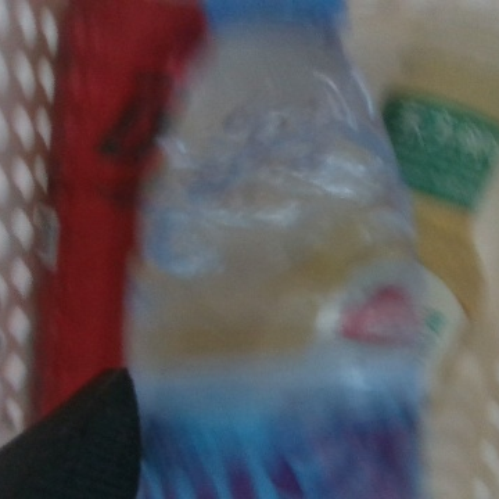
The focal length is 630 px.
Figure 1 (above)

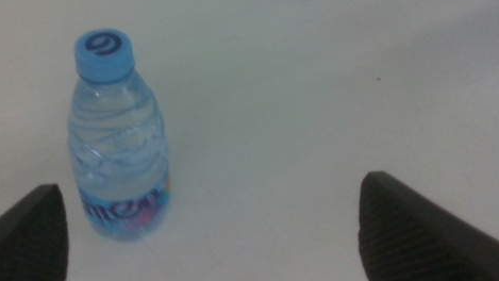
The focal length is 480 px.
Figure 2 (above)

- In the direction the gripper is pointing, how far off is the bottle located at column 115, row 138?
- Around 16.4 centimetres
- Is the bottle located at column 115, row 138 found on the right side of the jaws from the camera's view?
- No
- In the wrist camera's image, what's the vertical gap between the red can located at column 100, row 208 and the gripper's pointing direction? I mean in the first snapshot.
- Up: 0.7 centimetres
